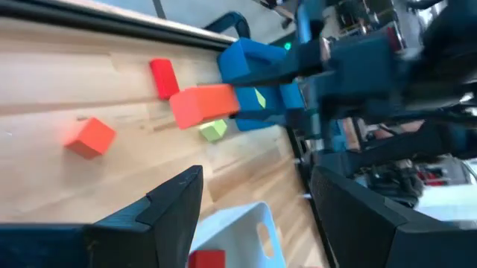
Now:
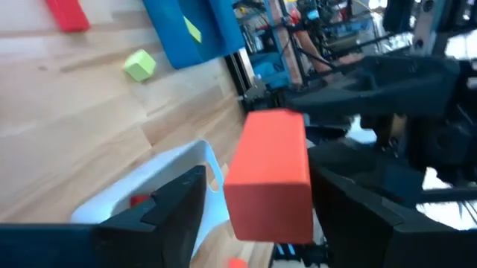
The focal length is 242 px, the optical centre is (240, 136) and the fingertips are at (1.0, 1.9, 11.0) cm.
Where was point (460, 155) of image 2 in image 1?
out of view
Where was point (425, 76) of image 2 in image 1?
out of view
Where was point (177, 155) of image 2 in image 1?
[236, 216]
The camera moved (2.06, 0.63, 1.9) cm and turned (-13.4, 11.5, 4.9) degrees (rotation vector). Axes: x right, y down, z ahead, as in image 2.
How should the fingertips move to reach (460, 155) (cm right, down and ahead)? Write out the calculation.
In image 1: out of view, so can't triangulate
Depth: about 14.2 cm
Right of the camera: about 13.1 cm
Down from the camera: about 1.2 cm
From the fingertips = (right, down, depth) - fingertips = (13.1, 1.2, 14.2) - (1.0, 1.9, 11.0) = (12.1, -0.7, 3.2) cm
Between the fingers? no
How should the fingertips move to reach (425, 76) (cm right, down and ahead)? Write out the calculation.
In image 1: out of view, so can't triangulate
Depth: about 14.1 cm
Right of the camera: about 10.9 cm
Down from the camera: about -3.6 cm
From the fingertips = (right, down, depth) - fingertips = (10.9, -3.6, 14.1) - (1.0, 1.9, 11.0) = (9.9, -5.5, 3.1) cm
Between the fingers? no
